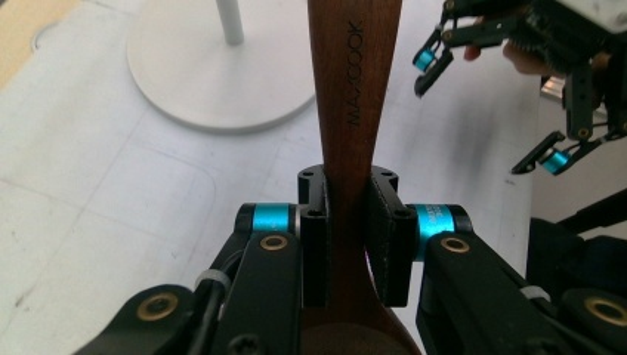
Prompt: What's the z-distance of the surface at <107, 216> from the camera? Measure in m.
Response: The distance from the camera to the surface at <107, 216> is 0.264 m.

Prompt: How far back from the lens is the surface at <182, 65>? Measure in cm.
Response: The camera is separated from the surface at <182, 65> by 30.7 cm.

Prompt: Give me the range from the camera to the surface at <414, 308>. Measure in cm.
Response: The range from the camera to the surface at <414, 308> is 25.7 cm.

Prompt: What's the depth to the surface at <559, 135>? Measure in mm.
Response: The surface at <559, 135> sits 215 mm from the camera.

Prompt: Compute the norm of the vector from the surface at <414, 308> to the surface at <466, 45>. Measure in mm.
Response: Measured in 3D, the distance from the surface at <414, 308> to the surface at <466, 45> is 209 mm.

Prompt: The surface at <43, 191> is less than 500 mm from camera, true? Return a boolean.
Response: true

